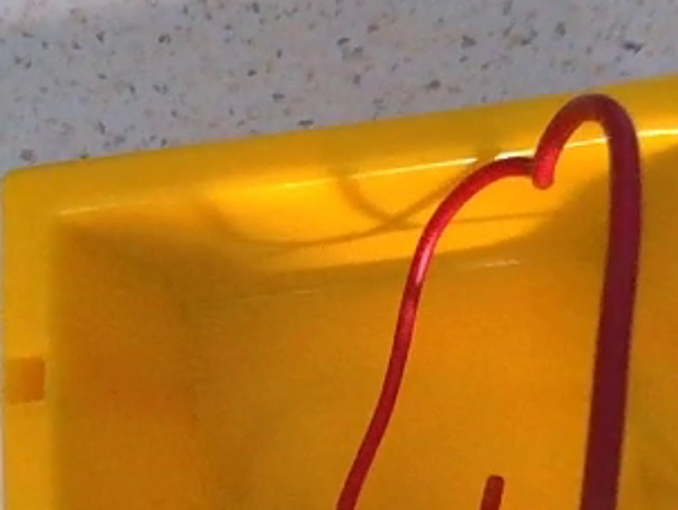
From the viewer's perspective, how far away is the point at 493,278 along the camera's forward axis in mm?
207

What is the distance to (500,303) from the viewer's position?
0.205 m

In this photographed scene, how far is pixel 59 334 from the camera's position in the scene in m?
0.138

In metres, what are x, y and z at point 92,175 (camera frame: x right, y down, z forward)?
(-0.040, -0.013, 0.143)

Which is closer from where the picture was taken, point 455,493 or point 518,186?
point 518,186

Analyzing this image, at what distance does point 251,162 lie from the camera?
0.462ft

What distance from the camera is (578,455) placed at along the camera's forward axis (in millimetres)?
197

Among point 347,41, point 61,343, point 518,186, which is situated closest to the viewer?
point 61,343

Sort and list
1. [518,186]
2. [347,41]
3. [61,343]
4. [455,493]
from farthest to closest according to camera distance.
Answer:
[347,41] > [455,493] > [518,186] > [61,343]

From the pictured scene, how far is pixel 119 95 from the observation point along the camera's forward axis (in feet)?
0.762

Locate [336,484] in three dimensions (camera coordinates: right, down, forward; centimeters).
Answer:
(-0.1, 5.2, 19.8)

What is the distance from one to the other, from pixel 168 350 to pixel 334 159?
0.230ft

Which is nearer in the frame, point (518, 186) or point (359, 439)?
point (518, 186)

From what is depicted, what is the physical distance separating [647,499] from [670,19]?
0.118 m

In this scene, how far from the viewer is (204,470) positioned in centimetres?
19.9

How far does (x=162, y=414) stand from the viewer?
0.179 meters

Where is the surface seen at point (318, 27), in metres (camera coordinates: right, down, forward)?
(-0.005, -0.060, 0.231)

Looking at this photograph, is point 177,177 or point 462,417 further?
point 462,417

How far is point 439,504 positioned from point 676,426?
5.5cm

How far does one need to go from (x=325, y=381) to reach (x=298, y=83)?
78 millimetres

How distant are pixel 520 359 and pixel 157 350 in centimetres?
8.2

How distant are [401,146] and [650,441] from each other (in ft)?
0.299

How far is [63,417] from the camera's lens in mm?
135
